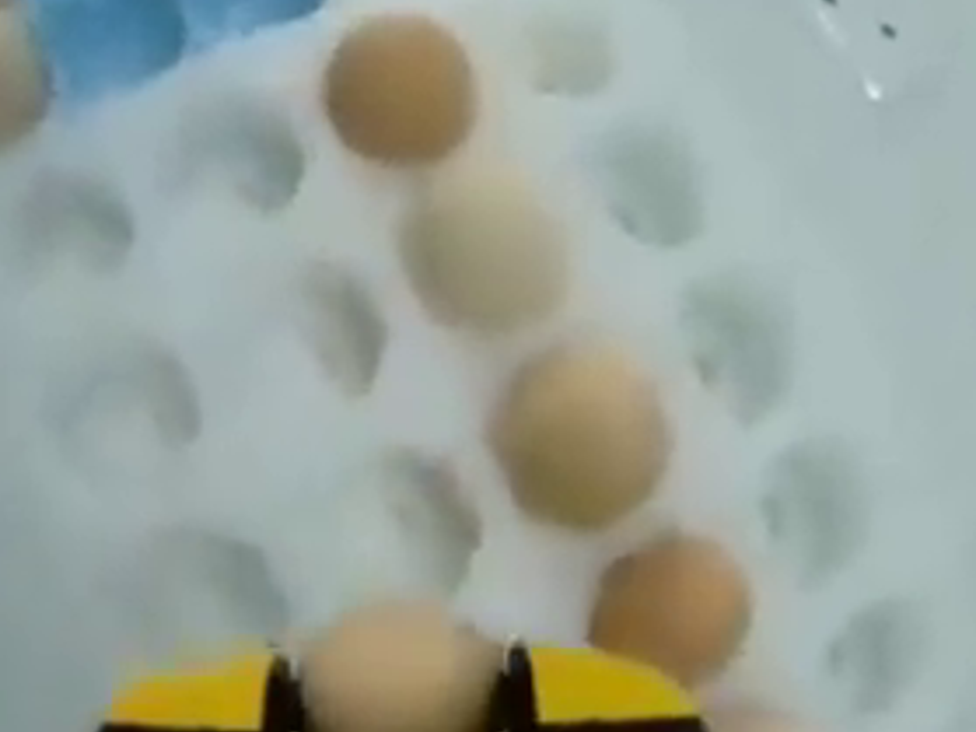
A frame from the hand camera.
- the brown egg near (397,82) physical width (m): 0.041
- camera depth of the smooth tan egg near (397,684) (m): 0.094
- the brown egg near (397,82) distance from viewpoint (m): 0.183
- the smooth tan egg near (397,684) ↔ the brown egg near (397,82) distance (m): 0.142
